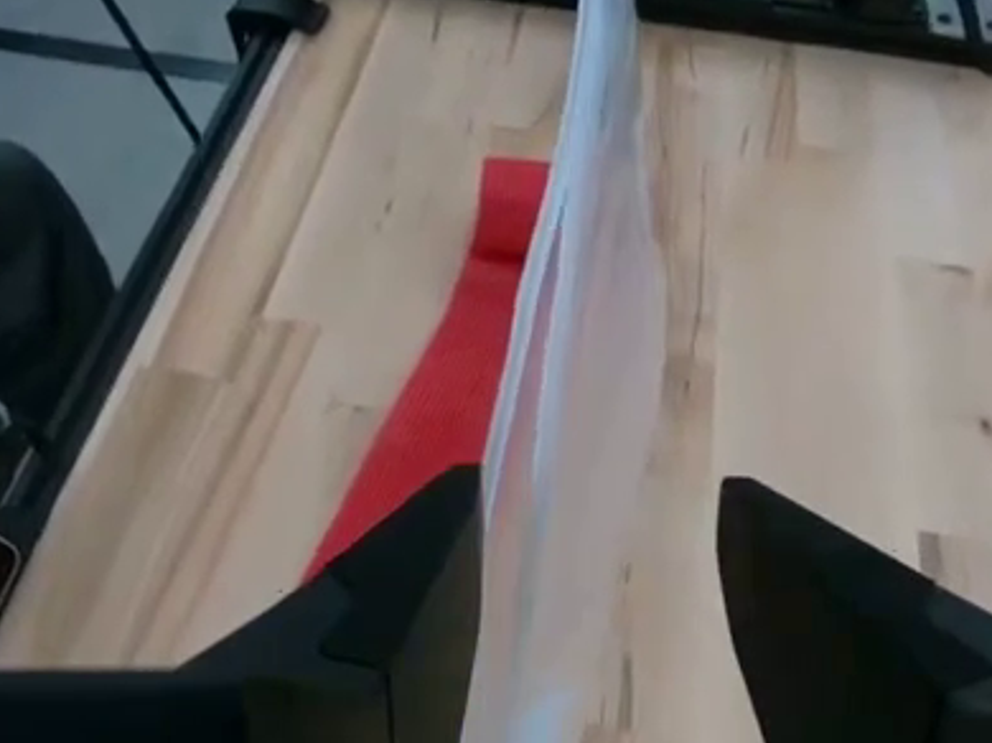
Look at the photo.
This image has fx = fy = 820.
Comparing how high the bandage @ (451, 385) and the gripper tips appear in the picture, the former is higher.
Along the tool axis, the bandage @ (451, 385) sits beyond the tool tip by 253 millimetres.
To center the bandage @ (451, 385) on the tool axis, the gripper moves 48 millimetres to the left and 86 millimetres down.
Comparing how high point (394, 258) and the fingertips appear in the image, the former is higher.
